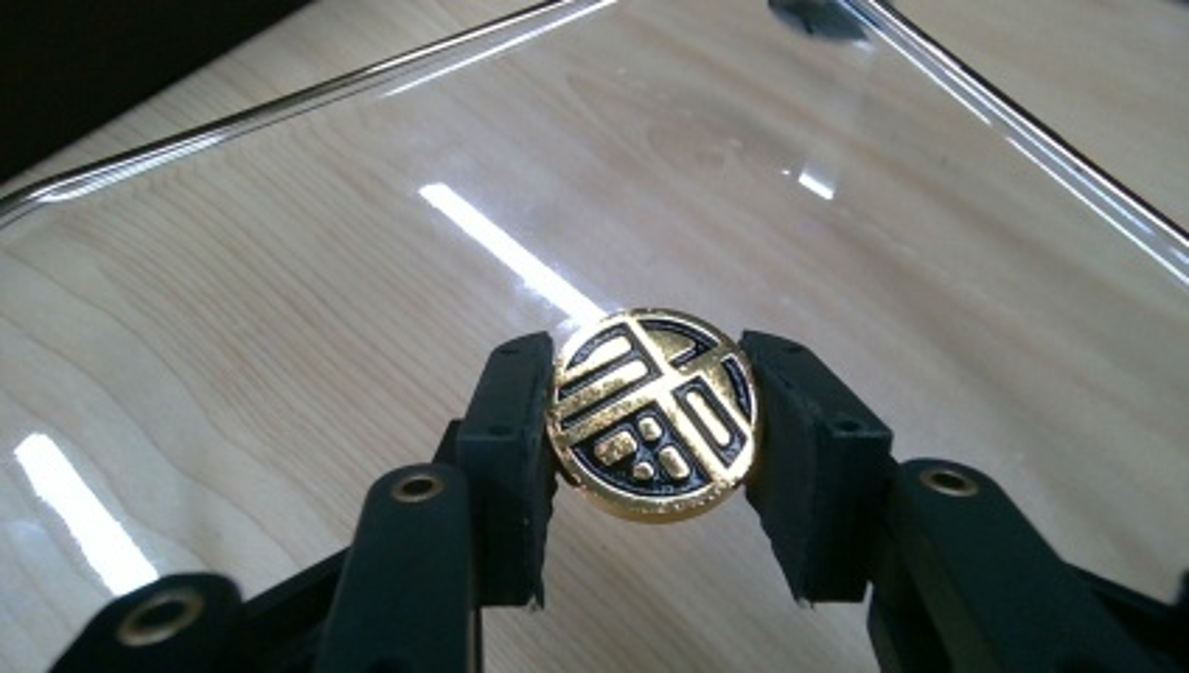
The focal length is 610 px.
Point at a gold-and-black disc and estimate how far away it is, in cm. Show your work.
Pixel: (654, 405)
Opposite edges: (548, 415), (755, 415)
Apparent size = 755 - 548 = 207 px
True size: about 2.7 cm
Depth = focal length * true size / apparent size = 610 * 2.7 / 207 = 8.0 cm
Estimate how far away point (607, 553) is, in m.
0.149
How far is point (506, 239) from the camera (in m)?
0.191
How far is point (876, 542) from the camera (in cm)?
7.1
